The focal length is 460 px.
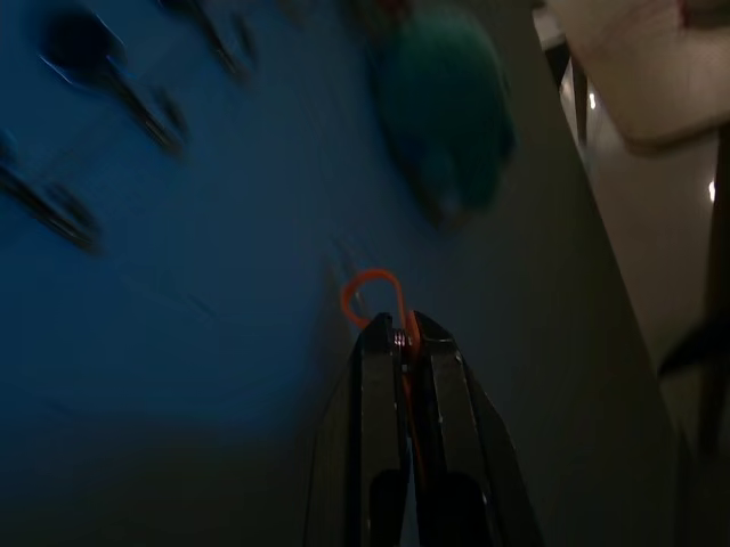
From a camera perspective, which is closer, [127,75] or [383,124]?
[127,75]

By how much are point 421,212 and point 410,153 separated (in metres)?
0.030

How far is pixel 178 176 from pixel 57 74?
3.6 cm

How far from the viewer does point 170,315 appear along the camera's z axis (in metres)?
0.119

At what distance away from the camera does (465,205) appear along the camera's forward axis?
227mm

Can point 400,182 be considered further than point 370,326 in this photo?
Yes

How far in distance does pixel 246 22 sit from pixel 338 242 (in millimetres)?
83

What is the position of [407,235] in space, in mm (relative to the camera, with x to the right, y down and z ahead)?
(21, -19, 217)

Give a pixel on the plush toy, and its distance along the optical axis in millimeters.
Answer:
(446,109), 202 millimeters

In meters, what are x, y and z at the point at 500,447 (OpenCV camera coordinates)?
(0.022, 0.028, 0.073)

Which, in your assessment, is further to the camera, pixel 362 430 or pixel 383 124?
pixel 383 124

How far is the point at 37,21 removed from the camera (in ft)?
0.353

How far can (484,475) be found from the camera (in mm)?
68

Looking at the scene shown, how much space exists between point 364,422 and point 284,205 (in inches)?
3.90

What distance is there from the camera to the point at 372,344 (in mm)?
92

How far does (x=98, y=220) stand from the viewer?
4.36 inches

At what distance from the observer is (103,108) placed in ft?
0.379

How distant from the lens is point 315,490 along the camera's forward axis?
6.6 centimetres
